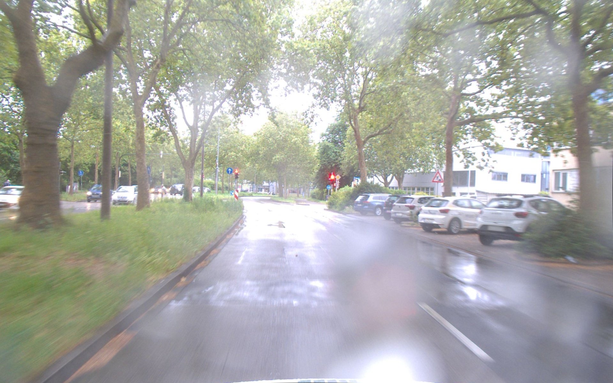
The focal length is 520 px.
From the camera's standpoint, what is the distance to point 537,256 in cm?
1208

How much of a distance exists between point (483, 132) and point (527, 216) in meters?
14.0

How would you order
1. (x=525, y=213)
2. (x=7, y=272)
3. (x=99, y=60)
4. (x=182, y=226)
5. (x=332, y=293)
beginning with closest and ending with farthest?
(x=7, y=272) → (x=332, y=293) → (x=99, y=60) → (x=182, y=226) → (x=525, y=213)

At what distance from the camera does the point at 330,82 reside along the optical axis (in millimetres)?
35368

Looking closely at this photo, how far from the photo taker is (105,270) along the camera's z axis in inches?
279

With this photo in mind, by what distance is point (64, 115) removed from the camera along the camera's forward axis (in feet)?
37.9

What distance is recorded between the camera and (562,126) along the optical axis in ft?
62.5

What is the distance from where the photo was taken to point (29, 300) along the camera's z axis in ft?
17.2

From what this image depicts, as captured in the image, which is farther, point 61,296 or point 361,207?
point 361,207

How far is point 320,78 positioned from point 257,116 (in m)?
9.49

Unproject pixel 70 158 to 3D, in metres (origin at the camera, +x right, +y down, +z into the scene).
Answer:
(-28.40, -3.39, 60.63)

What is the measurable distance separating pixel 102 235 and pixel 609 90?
17.2 meters

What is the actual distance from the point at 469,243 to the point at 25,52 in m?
13.2

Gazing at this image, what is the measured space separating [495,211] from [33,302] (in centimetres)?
1345

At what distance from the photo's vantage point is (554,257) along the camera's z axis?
11883 mm

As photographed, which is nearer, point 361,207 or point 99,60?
point 99,60

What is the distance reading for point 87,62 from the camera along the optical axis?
11.5 meters

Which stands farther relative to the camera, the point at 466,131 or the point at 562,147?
the point at 466,131

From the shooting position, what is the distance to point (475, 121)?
25.3 m

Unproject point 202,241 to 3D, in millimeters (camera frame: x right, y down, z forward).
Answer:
(-2525, 1159, 11922)

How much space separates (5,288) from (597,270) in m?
10.6

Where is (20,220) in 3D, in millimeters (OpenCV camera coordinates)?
(-6109, 644, 10831)

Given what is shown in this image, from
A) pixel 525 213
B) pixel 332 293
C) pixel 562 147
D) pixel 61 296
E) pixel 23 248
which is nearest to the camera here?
pixel 61 296
